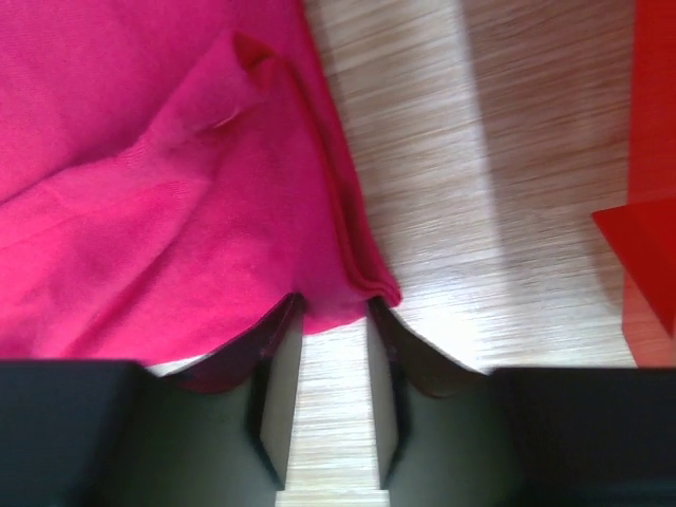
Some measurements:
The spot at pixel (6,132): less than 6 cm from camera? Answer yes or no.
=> no
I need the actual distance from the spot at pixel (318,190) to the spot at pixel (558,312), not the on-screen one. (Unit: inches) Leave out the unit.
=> 3.8
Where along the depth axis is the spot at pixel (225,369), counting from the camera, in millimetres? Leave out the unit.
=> 78
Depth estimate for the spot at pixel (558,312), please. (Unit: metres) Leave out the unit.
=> 0.148
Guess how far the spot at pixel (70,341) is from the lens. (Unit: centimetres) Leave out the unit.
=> 18.4
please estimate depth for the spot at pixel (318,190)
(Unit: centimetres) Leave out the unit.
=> 13.2
